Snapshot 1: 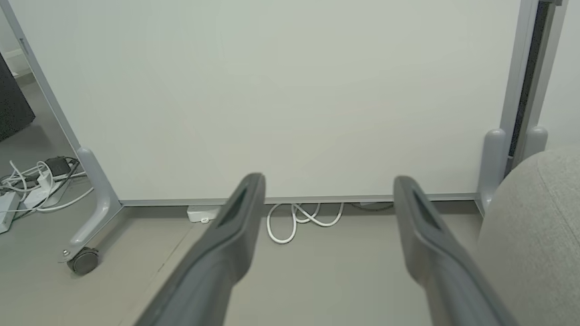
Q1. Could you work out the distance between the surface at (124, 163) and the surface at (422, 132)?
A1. about 72.1 centimetres

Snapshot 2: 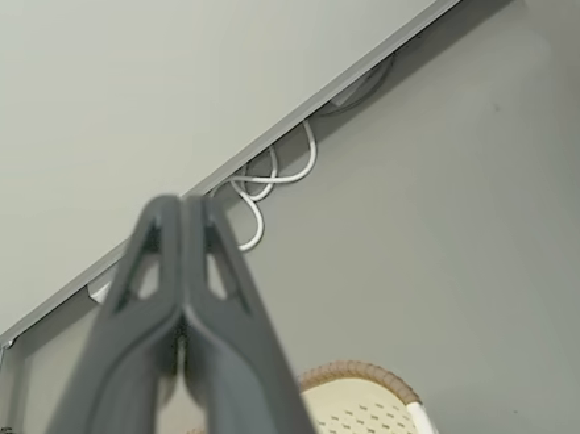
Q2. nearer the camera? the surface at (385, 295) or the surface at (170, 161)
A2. the surface at (385, 295)

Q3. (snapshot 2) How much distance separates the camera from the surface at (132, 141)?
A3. about 79.8 centimetres

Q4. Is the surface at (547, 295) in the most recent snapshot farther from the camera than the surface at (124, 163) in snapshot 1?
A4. no

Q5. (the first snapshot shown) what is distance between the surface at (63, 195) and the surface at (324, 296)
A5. about 100.9 centimetres

